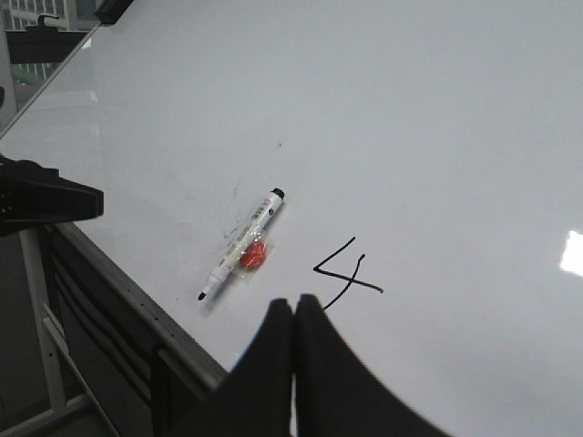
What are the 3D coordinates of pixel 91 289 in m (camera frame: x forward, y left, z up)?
(0.693, 0.314, -0.125)

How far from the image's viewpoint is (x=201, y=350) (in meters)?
0.407

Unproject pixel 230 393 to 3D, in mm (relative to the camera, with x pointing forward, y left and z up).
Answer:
(71, 10, -29)

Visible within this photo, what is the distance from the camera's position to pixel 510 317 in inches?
11.94

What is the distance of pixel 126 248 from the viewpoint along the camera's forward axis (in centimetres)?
52.9

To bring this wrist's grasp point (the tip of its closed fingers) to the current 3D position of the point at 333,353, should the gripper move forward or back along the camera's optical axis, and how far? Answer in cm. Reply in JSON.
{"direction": "back", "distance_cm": 3.4}

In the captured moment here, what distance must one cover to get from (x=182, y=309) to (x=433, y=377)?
0.246 m

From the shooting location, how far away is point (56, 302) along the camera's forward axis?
39.40 inches

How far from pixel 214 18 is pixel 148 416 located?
606 mm

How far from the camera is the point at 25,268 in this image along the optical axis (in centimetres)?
100.9

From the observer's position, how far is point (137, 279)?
49.3 centimetres

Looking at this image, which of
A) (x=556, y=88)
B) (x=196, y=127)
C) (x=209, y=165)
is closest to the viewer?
(x=556, y=88)

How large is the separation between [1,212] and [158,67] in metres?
0.450

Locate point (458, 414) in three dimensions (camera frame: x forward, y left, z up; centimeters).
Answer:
(28.9, -10.5, -13.2)

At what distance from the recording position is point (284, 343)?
8.8cm

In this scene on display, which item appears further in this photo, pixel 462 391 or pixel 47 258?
pixel 47 258

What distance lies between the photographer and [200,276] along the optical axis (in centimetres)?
45.1

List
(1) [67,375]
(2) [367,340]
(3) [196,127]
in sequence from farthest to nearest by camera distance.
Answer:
(1) [67,375]
(3) [196,127]
(2) [367,340]

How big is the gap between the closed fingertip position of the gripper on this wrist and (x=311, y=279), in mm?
273

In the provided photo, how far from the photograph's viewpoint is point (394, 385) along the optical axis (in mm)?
315

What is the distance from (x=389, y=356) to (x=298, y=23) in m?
0.447

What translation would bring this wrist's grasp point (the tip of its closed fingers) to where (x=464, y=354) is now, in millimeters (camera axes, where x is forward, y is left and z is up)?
(188, -114, -67)

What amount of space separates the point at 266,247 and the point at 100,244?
0.248m

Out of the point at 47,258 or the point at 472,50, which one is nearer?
the point at 472,50

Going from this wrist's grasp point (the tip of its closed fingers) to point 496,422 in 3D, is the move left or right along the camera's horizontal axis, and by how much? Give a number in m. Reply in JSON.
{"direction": "right", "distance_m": 0.124}

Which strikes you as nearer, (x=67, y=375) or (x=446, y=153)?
(x=446, y=153)

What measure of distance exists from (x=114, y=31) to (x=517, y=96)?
0.773 meters
